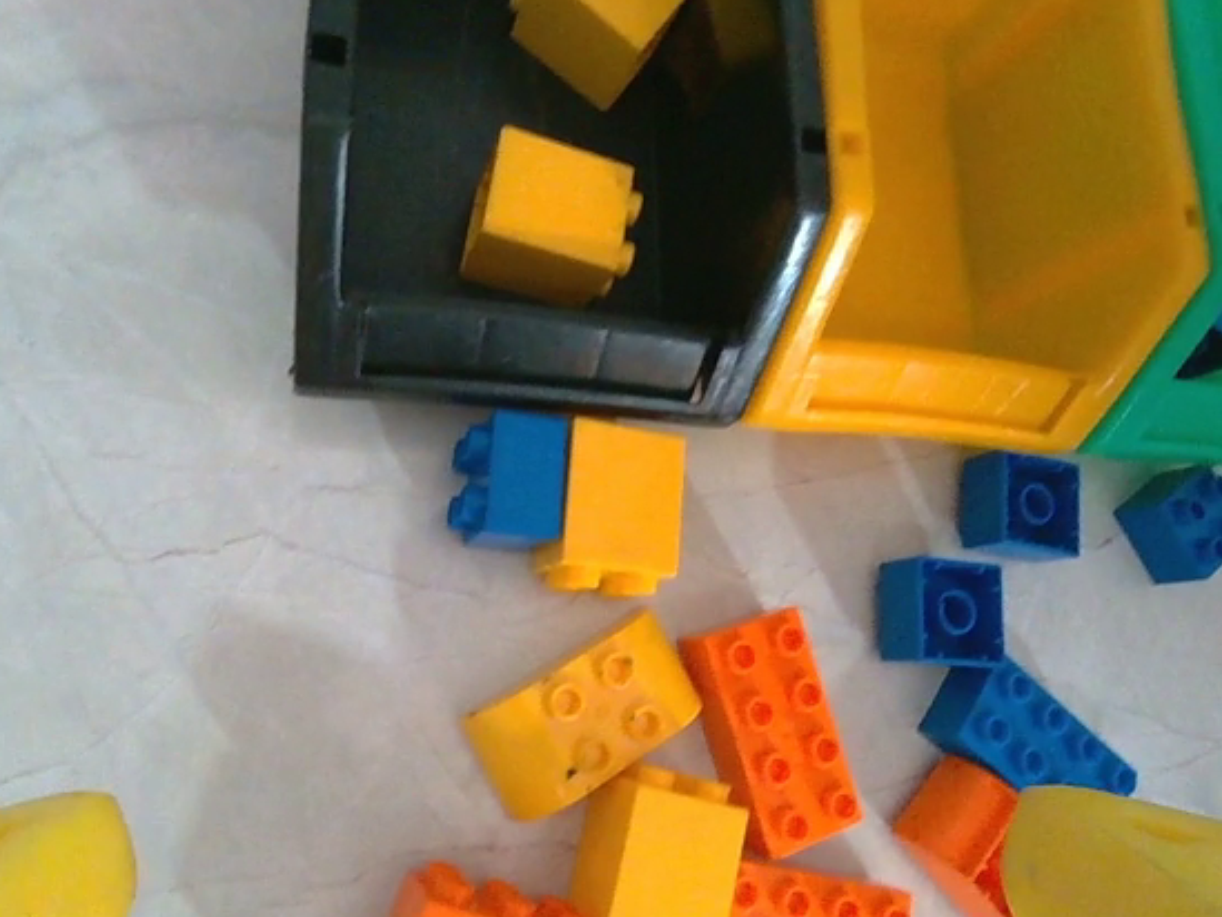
Operator: width of the blue brick near (996,720)? (in millimetres)
Robot: 30 millimeters
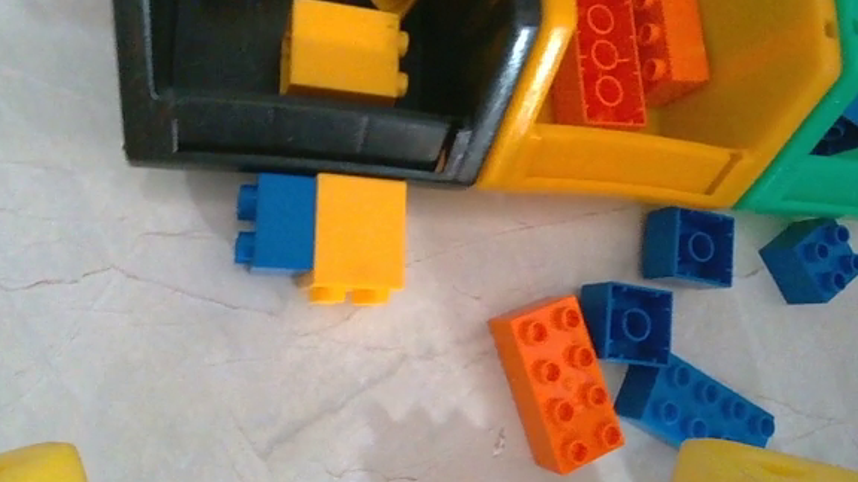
Operator: width of the orange brick near (541,339)? (in millimetres)
Robot: 35 millimeters
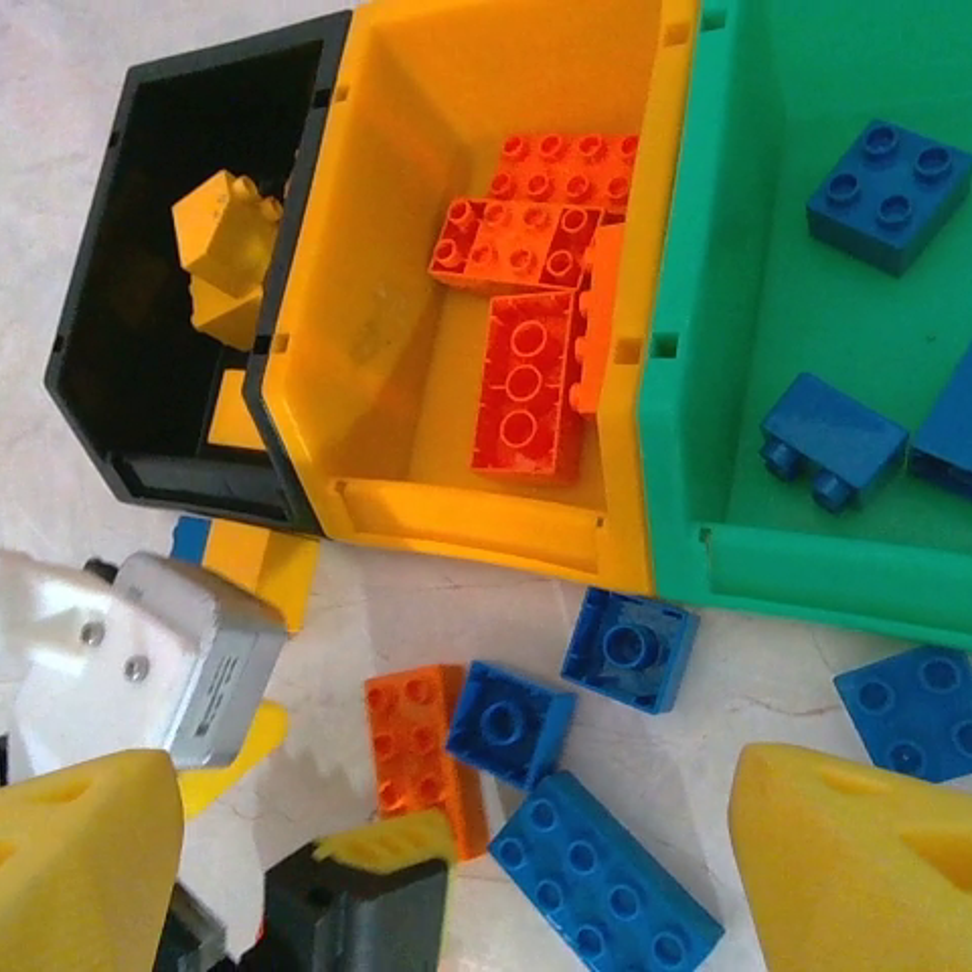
Operator: width of the blue lego near (898,187)? (in millimetres)
Robot: 35 millimeters
